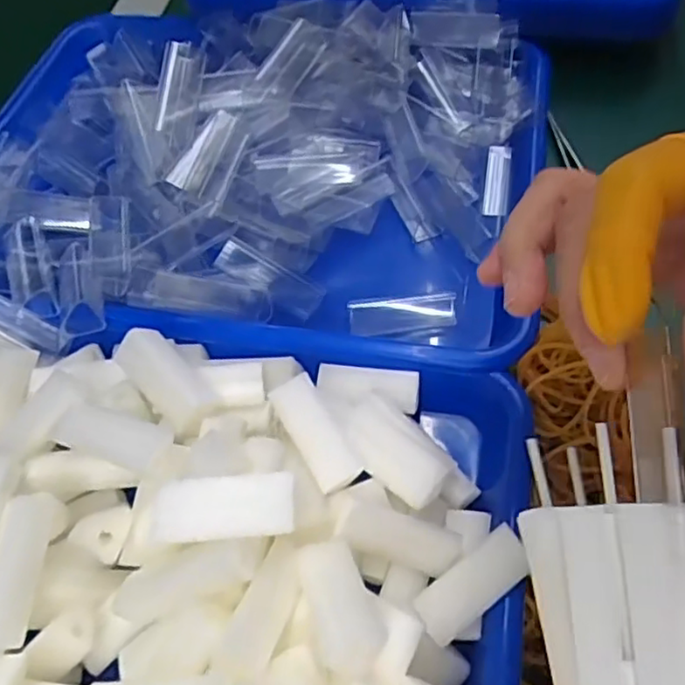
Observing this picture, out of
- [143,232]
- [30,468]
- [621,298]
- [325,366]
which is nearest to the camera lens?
[621,298]

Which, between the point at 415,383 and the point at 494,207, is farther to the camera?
the point at 494,207

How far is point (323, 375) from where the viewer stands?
29.7 centimetres

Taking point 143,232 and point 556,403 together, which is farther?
point 143,232

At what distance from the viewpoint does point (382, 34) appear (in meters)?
0.391

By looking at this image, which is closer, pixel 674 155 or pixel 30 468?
pixel 674 155

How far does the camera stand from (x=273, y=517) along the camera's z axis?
0.722 feet

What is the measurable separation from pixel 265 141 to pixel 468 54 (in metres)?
0.143

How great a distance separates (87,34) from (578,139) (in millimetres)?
351

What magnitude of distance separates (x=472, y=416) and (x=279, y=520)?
11.3 cm

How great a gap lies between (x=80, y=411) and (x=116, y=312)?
0.236ft

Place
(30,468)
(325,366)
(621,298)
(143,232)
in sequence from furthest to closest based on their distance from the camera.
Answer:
1. (143,232)
2. (325,366)
3. (30,468)
4. (621,298)

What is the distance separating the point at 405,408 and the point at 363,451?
1.46 inches

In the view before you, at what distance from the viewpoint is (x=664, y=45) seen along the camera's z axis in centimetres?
38.6

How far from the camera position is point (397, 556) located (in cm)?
24.8

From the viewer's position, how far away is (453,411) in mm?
301

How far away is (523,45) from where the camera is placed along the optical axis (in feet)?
1.279

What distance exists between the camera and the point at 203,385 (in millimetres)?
279

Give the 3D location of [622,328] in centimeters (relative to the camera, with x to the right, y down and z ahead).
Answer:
(6.7, -0.3, 14.9)

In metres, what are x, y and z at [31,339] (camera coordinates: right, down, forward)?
(-0.150, -0.003, 0.331)

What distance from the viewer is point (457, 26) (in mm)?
382

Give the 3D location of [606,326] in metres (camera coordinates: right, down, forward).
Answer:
(0.064, -0.004, 0.151)

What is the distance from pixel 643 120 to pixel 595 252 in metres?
0.338
